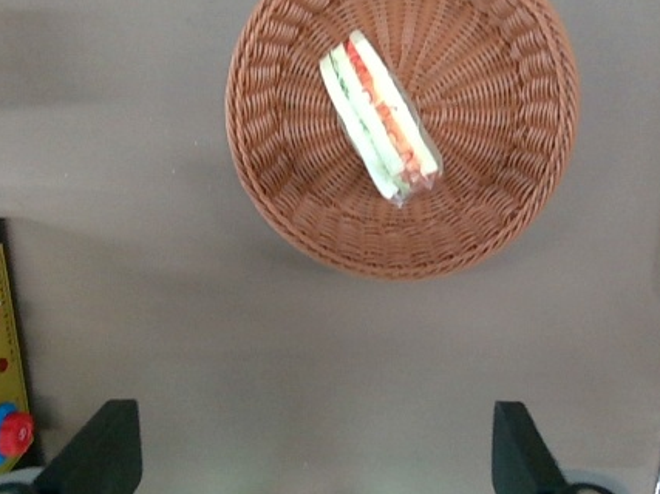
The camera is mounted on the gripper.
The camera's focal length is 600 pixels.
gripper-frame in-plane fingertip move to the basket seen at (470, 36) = right by 10 centimeters / up by 15 centimeters
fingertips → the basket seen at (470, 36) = 42 centimeters
